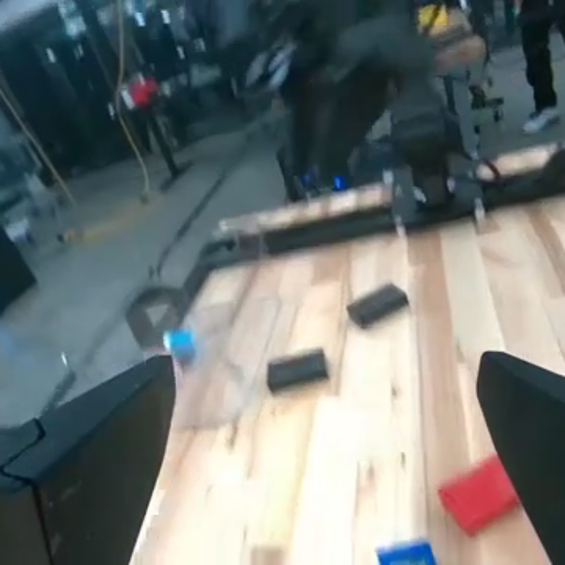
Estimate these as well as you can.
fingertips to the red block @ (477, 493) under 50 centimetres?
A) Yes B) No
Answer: A)
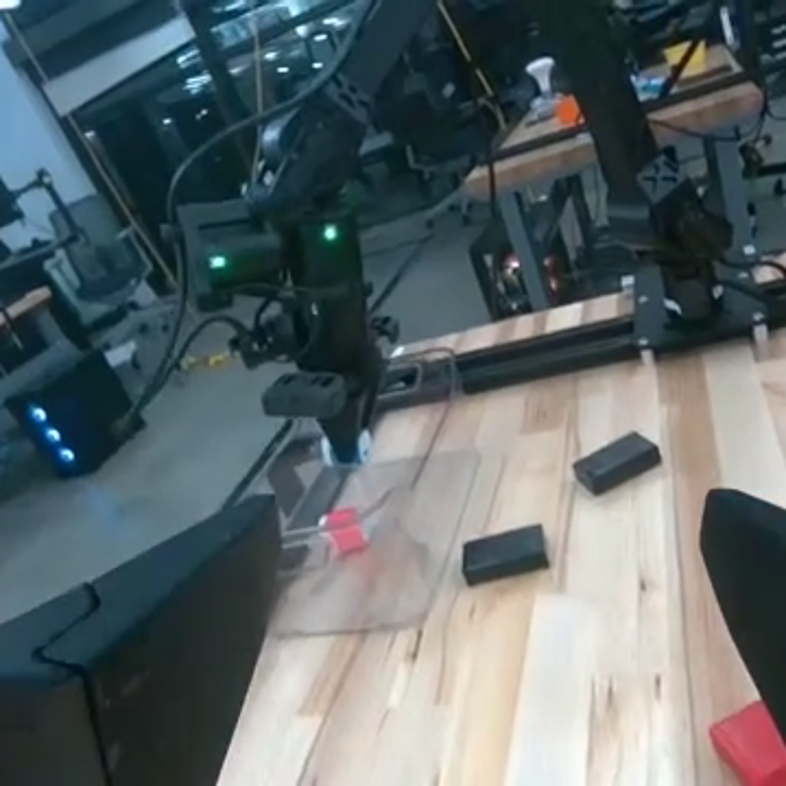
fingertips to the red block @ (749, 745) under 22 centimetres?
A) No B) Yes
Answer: A)
